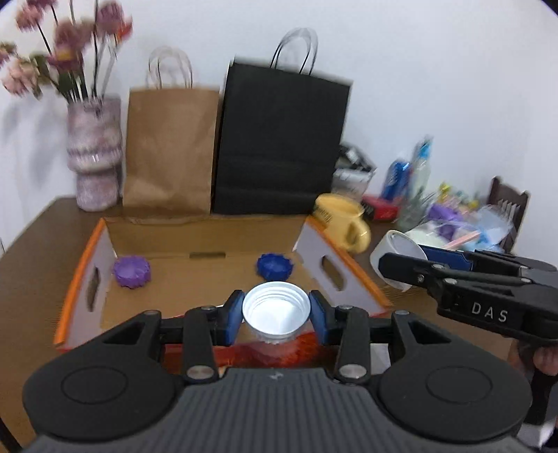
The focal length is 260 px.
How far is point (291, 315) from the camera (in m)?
0.14
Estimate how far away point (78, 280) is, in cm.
20.2
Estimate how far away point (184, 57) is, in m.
0.45
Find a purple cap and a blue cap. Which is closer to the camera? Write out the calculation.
Purple cap: pixel (132, 271), depth ≈ 30.3 cm
Blue cap: pixel (276, 268), depth ≈ 37.0 cm
Depths: 30.3 < 37.0
Closer to the camera: purple cap
